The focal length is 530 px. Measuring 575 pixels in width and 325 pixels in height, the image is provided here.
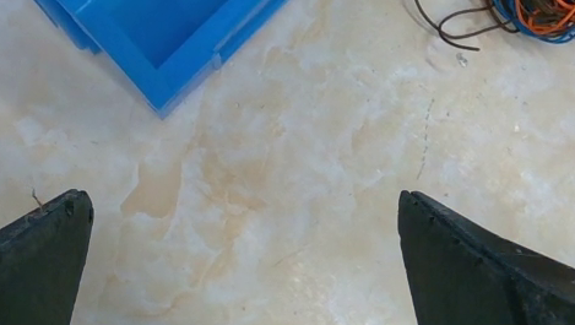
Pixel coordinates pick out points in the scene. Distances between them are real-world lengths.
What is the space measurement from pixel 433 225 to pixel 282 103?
195mm

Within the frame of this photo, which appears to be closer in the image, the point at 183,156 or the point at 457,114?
the point at 183,156

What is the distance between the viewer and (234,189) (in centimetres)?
30.2

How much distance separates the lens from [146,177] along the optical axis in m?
0.296

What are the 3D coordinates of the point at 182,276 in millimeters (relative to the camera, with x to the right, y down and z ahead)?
(-59, 63, 294)

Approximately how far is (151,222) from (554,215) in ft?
0.774

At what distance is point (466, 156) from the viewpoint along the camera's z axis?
0.323 metres

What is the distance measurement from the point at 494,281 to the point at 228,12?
0.196m

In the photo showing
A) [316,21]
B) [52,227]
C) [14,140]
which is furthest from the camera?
[316,21]

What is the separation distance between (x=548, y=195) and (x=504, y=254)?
0.832 ft

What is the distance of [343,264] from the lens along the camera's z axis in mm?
307

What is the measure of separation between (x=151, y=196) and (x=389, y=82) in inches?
6.09

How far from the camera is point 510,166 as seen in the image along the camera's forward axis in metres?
0.326

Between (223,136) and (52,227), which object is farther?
(223,136)

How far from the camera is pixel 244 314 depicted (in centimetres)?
29.7

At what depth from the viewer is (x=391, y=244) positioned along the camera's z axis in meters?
0.312

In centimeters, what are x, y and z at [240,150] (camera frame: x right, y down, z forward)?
(-2.7, -0.7, 30.5)

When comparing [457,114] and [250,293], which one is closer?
[250,293]

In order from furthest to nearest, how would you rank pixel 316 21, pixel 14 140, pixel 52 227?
pixel 316 21 → pixel 14 140 → pixel 52 227

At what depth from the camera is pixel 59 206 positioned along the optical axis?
12.4 cm

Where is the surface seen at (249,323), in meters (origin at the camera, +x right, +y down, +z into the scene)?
(-0.022, 0.089, 0.297)

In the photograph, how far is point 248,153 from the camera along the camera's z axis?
30.5 centimetres

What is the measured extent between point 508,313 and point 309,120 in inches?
8.95
